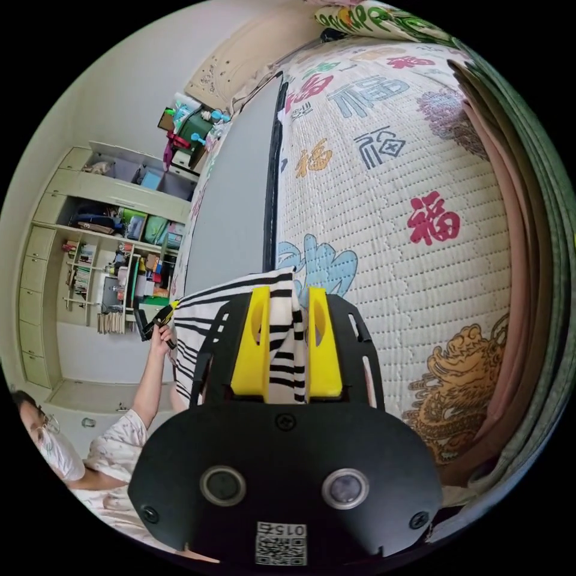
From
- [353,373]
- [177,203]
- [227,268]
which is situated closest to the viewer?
[353,373]

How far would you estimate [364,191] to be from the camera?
19.0 cm

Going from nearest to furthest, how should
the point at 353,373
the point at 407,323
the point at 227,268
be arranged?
the point at 353,373 → the point at 407,323 → the point at 227,268

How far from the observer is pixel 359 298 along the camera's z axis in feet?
0.608

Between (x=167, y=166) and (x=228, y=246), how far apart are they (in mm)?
2871

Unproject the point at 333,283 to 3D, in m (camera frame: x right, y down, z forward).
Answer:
(0.061, -0.008, 0.211)

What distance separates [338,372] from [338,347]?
13 mm

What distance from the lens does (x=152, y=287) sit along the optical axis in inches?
104.84

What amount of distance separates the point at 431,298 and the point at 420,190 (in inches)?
4.90

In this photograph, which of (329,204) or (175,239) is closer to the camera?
(329,204)

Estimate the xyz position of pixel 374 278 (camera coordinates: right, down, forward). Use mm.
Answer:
(100, -12, 175)

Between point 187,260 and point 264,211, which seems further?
point 187,260

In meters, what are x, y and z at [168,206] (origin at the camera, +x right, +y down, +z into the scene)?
(-2.217, -1.586, 2.533)

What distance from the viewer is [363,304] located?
0.181 metres

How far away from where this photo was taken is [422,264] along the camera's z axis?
5.44 inches

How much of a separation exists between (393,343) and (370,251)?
0.107 metres

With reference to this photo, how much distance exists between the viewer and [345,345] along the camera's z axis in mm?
75

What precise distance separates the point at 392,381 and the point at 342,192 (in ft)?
0.820

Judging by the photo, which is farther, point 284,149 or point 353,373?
point 284,149

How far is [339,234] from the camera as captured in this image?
212 millimetres

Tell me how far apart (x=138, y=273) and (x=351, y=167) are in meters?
3.752

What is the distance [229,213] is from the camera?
0.419 meters

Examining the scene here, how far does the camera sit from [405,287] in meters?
0.150
